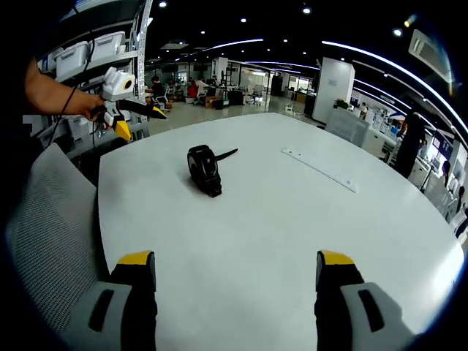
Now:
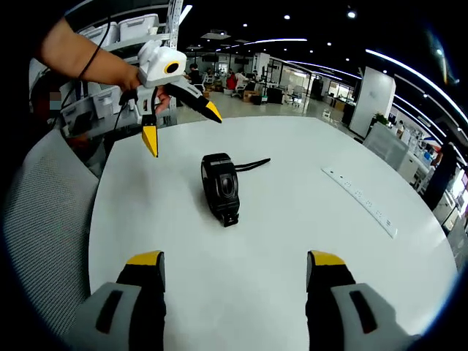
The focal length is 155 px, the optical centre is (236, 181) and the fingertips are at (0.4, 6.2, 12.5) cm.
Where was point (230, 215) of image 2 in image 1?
[215, 188]
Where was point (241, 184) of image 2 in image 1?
[219, 167]
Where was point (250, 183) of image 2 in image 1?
[225, 169]
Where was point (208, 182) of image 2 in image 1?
[195, 166]
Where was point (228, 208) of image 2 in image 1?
[213, 182]
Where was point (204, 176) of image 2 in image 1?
[191, 163]
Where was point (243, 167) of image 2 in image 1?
[217, 157]
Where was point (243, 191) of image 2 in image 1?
[221, 173]
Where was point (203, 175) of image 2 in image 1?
[190, 162]
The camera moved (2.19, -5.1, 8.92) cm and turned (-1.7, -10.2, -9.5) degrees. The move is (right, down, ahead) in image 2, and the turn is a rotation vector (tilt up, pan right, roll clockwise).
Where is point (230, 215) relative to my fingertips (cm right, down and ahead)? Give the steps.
In image 1: (215, 188)
Lens distortion: small
Without the rotation = (215, 188) rotated by (1.7, 10.2, 9.5) degrees = (242, 182)
Disparity in y = 182 - 215 = -33 px
Pixels from centre = 182 - 181 = 1 px
Depth = (focal length * move down - pixels from centre * move ahead) / disparity = (155 * (-5.1) - 1 * 8.92) / (-33) = (-790.5 - 8.92) / (-33) = -799.42 / (-33) = 24.2 cm
Right of the camera: about -1.0 cm
Down from the camera: about 5.5 cm
Offset = (right, down, depth) - fingertips = (-1.0, 5.5, 24.2) - (0.4, 6.2, 12.5) = (-1.4, -0.7, 11.7) cm
Between the fingers? no
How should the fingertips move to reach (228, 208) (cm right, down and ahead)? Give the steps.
In image 1: (213, 182)
Lens distortion: small
Without the rotation = (213, 182) rotated by (1.7, 10.2, 9.5) degrees = (241, 176)
Disparity in y = 176 - 208 = -32 px
Pixels from centre = 176 - 181 = -5 px
Depth = (focal length * move down - pixels from centre * move ahead) / disparity = (155 * (-5.1) - (-5) * 8.92) / (-32) = (-790.5 - (-44.6)) / (-32) = -745.9 / (-32) = 23.3 cm
Right of the camera = (x - centre x) * depth / focal length = (228 - 236) * 23.3 / 155 = -1.2 cm
Down from the camera = (y - centre y) * depth / focal length = (208 - 181) * 23.3 / 155 = 4.1 cm
Offset = (right, down, depth) - fingertips = (-1.2, 4.1, 23.3) - (0.4, 6.2, 12.5) = (-1.6, -2.1, 10.8) cm
Between the fingers? no
